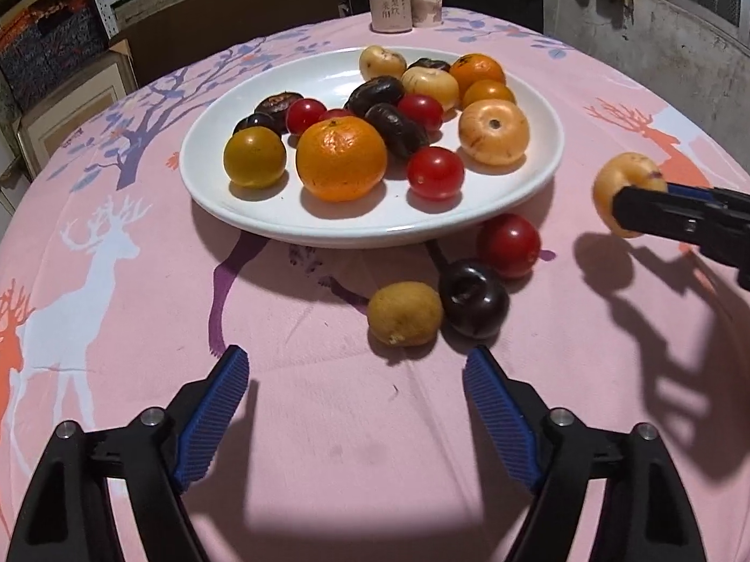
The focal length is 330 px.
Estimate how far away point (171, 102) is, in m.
0.36
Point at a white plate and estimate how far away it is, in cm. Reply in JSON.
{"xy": [332, 81], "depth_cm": 27.5}
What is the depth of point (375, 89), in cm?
20.4
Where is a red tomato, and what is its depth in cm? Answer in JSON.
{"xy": [434, 171], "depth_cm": 15.3}
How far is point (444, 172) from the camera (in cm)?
15.3
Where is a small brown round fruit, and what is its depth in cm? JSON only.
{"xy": [404, 314], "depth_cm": 11.9}
